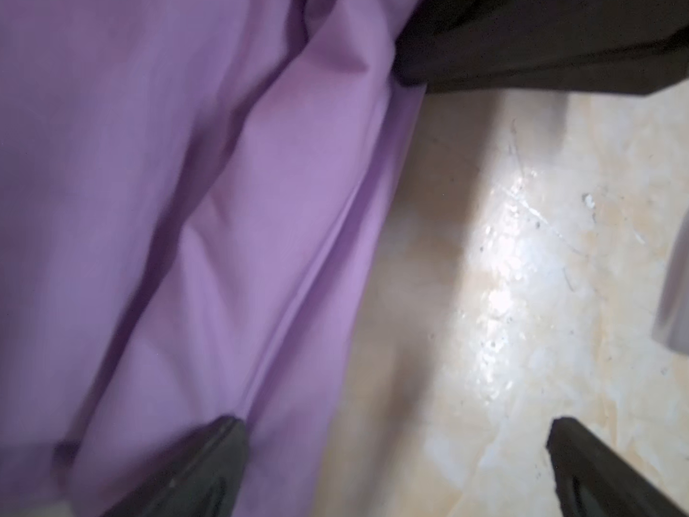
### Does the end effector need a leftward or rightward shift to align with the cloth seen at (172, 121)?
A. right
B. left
B. left

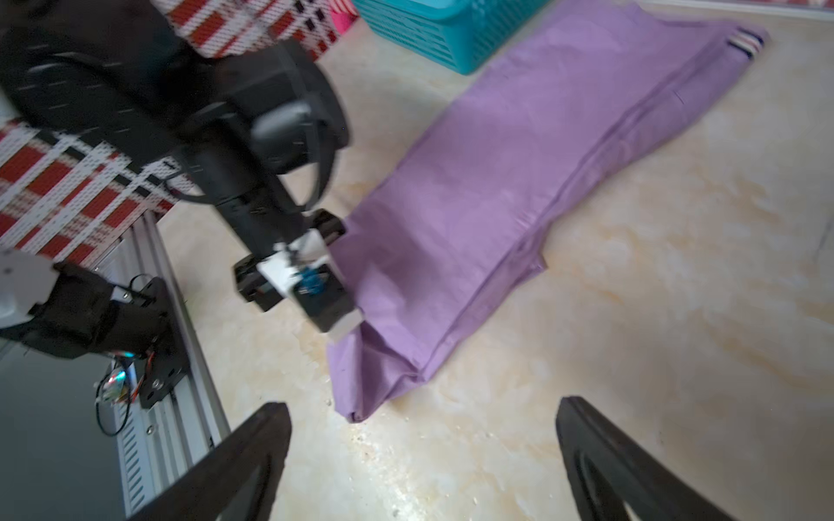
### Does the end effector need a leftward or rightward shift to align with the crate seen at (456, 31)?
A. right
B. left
A. right

